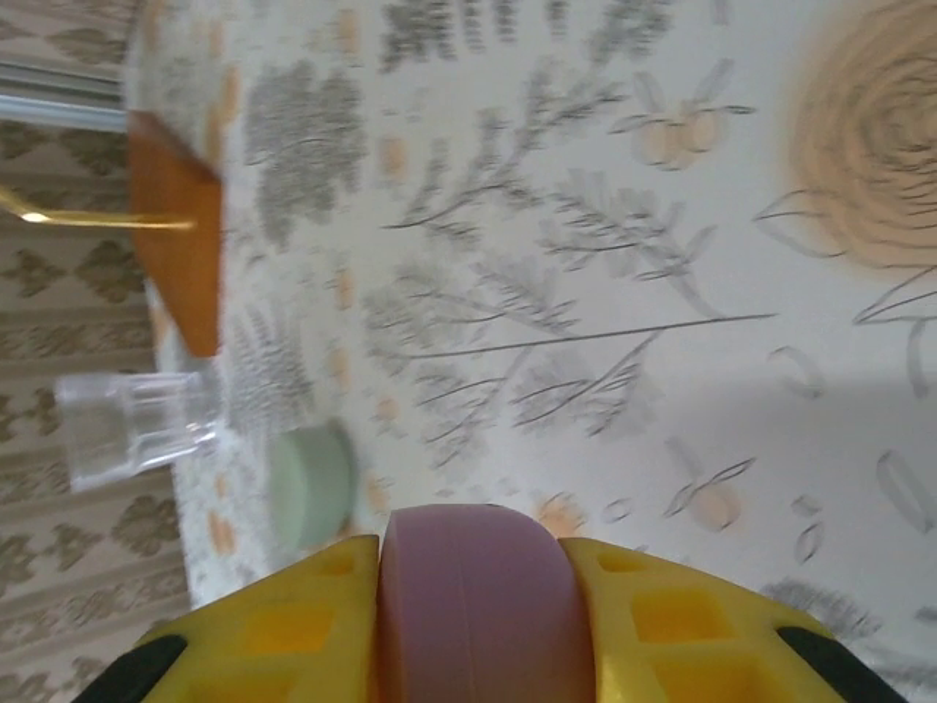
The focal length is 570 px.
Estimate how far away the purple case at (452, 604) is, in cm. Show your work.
Physical size ≈ 2.7 cm
Edge pixels: (378, 604), (583, 604)
Size in pixels = 583 - 378 = 205 px
Depth = focal length · physical size / size in pixels = 570 · 2.7 / 205 = 7.5 cm
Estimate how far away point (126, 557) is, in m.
0.619
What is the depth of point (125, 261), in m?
0.631
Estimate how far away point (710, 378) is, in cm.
11.7
